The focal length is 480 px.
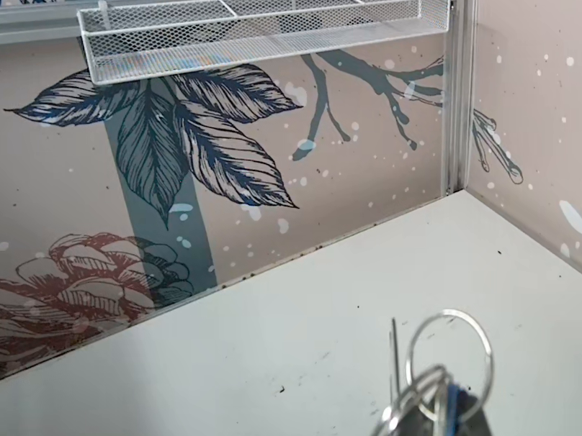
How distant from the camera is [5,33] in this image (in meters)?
0.586

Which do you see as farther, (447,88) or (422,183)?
(422,183)

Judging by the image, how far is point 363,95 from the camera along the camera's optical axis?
0.797 m

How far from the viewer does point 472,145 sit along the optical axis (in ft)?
2.857

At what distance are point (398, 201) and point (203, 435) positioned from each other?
0.494 meters

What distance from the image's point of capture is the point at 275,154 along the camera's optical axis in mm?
790

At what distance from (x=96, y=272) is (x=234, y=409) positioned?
11.31 inches

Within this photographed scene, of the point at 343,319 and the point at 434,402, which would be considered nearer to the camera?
the point at 434,402

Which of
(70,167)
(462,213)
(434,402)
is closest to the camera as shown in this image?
(434,402)

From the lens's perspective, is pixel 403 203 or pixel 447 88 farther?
pixel 403 203

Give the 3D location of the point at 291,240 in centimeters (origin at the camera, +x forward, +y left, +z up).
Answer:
(87.2, -0.9, -3.3)

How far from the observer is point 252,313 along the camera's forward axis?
721 millimetres

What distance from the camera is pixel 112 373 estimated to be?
684mm

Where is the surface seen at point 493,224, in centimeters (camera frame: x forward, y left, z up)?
(78.2, -33.9, -1.5)

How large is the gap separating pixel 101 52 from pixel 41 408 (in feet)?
1.207

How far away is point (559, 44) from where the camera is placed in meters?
0.613

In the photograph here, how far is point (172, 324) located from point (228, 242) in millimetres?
146

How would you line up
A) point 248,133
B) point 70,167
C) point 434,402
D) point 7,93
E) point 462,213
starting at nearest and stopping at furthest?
1. point 434,402
2. point 7,93
3. point 70,167
4. point 248,133
5. point 462,213

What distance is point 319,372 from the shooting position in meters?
0.621

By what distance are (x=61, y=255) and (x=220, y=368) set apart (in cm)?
25.6

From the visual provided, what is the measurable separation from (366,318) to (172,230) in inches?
12.03

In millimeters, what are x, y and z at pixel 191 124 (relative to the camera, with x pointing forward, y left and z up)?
(729, 127, 123)

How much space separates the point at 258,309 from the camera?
2.380 feet
